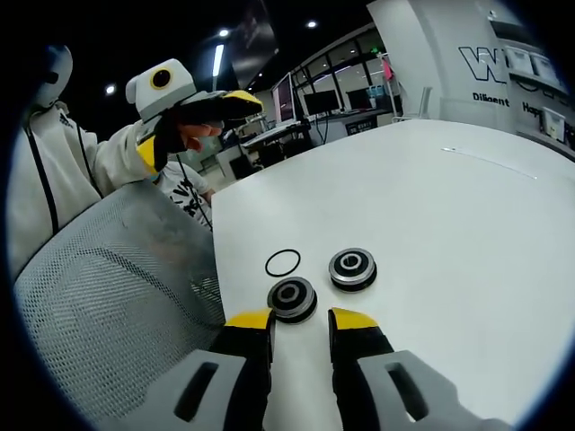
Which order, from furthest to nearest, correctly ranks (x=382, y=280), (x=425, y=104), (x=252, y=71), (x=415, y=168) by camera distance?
1. (x=425, y=104)
2. (x=252, y=71)
3. (x=415, y=168)
4. (x=382, y=280)

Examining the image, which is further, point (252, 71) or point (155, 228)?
point (252, 71)

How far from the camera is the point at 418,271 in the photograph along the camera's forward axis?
0.14 meters

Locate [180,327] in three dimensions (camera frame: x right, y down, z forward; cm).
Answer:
(-11.6, 10.7, 14.4)

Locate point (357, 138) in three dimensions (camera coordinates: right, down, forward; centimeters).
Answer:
(24.2, -32.5, 67.4)

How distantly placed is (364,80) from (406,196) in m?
4.01

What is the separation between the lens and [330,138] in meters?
2.18

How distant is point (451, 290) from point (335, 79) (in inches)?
188.15

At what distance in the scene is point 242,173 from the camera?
391.4 centimetres

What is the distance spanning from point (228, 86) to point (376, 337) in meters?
5.46

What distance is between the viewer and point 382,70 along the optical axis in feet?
7.75

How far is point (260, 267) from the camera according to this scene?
8.88 inches

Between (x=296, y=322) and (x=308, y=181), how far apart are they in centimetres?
32.2

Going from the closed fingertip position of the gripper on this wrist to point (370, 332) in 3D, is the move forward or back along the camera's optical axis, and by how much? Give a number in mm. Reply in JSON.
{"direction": "back", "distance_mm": 58}

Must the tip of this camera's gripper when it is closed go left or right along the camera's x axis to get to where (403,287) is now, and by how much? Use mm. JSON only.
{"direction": "right", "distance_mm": 90}

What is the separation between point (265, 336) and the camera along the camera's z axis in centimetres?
7.7

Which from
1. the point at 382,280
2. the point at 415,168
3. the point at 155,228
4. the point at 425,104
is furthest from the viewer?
the point at 425,104

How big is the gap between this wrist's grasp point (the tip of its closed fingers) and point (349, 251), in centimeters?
7.5

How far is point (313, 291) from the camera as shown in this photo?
15.3 centimetres

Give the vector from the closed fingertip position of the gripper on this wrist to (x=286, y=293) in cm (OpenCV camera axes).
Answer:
(-1.2, 0.0, 3.0)

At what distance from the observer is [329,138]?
2199 millimetres

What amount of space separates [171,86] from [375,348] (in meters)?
0.29

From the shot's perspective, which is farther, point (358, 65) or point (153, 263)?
point (358, 65)

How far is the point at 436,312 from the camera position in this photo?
0.347 feet

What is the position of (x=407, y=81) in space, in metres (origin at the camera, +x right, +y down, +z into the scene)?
(1.429, -1.791, 1.618)

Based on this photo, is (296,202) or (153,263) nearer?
(153,263)

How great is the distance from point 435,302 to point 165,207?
1.277 feet
